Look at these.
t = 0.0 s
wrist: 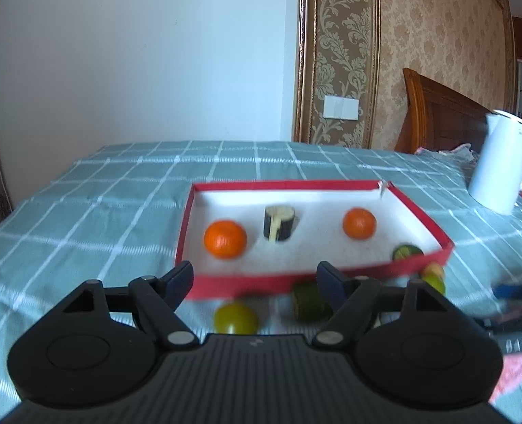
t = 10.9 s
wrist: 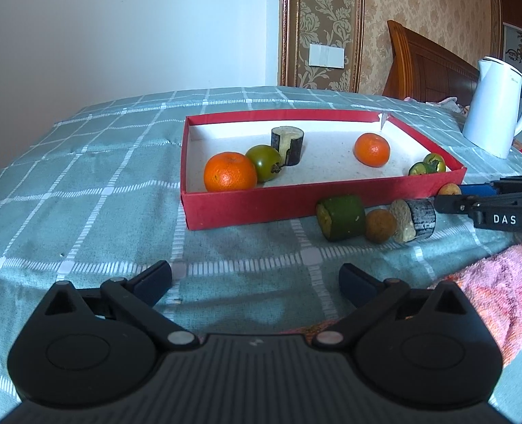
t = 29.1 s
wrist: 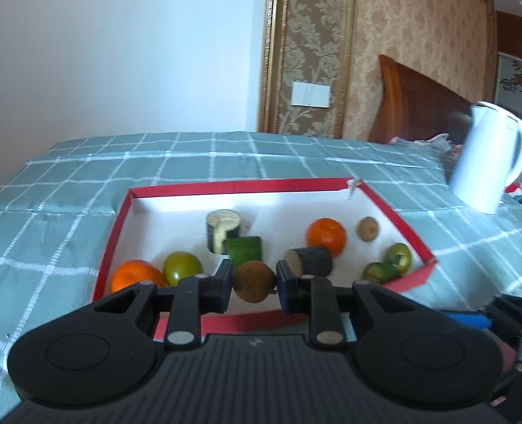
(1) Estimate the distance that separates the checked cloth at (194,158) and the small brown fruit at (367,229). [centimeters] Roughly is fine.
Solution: 34 cm
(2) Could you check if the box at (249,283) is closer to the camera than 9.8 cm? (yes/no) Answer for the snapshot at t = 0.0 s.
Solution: No
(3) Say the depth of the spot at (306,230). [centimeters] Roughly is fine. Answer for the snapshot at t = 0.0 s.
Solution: 32 cm
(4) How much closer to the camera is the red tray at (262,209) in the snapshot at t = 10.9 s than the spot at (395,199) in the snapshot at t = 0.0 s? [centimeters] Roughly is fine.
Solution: 19 cm
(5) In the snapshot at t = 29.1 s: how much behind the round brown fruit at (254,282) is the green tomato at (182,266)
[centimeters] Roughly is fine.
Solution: 6 cm
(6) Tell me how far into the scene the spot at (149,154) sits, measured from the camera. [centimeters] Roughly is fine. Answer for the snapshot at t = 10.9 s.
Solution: 29 cm
